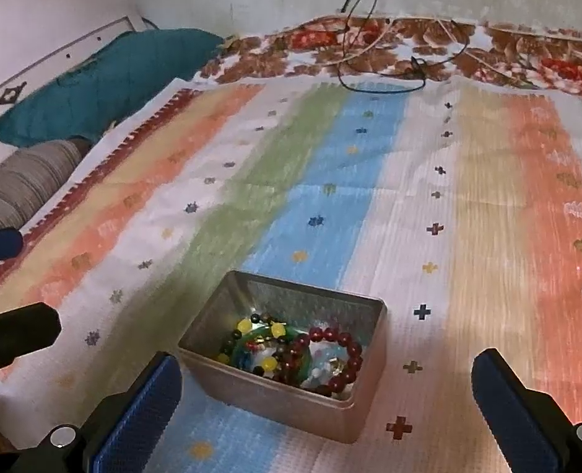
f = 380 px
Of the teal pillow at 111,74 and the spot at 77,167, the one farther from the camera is the teal pillow at 111,74.
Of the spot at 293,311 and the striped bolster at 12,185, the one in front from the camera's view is the spot at 293,311.
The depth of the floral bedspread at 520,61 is 709 millimetres.
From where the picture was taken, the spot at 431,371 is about 281 millimetres away.
